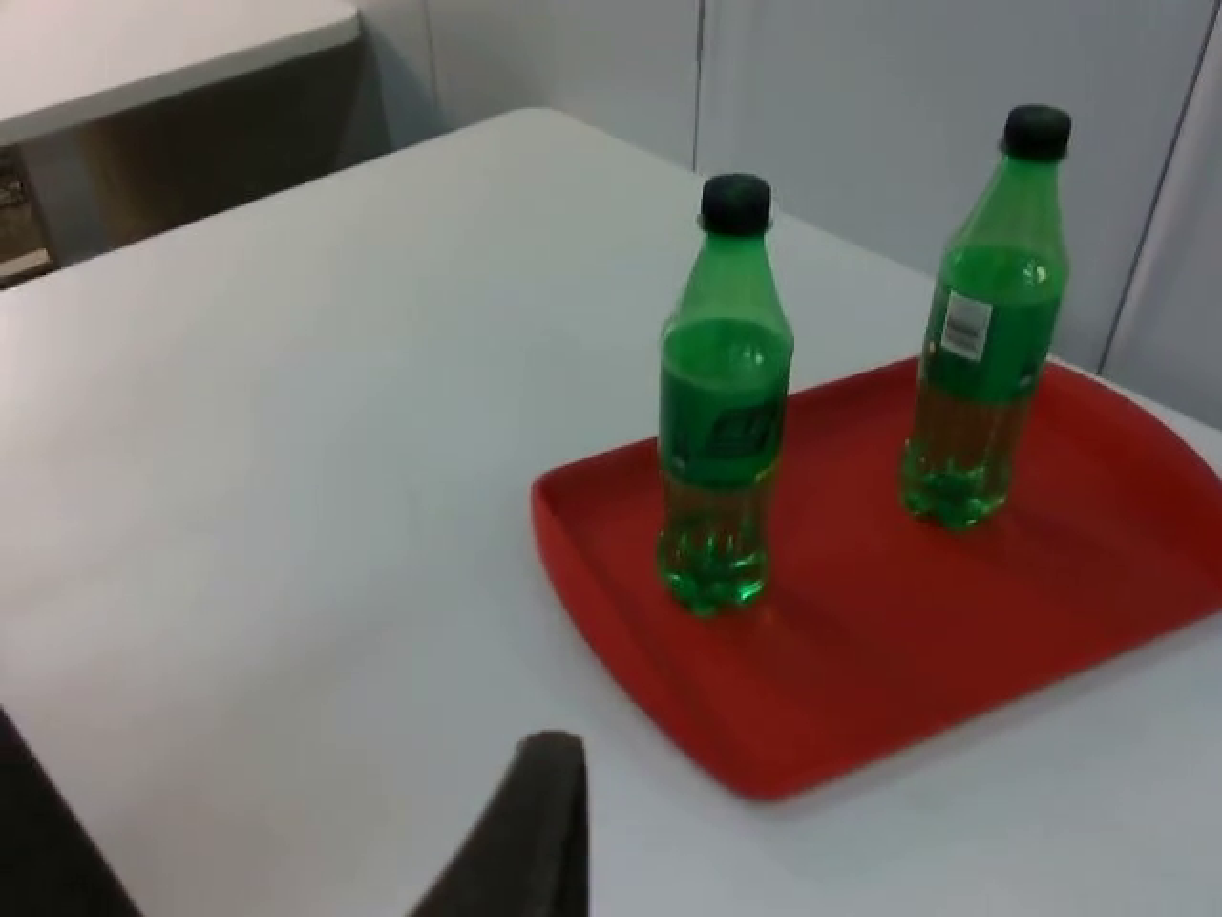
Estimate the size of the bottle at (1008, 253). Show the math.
Real size ~ 23.6 cm
Edges: (937, 522), (1048, 107)
Size in pixels = sqrt((1048 - 937)**2 + (522 - 107)**2) = 430 px
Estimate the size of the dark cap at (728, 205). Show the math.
Real size ~ 2.9 cm
Edges: (701, 205), (770, 205)
Size in pixels = 770 - 701 = 69 px
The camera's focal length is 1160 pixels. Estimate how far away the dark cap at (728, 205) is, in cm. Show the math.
Depth = focal length * real size / size in pixels = 1160 * 2.9 / 69 = 48.8 cm
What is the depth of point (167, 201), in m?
1.752
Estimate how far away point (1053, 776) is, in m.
0.547
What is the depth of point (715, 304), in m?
0.520
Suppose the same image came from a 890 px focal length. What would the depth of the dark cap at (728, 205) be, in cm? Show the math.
Depth = focal length * real size / size in pixels = 890 * 2.9 / 69 = 37.4 cm
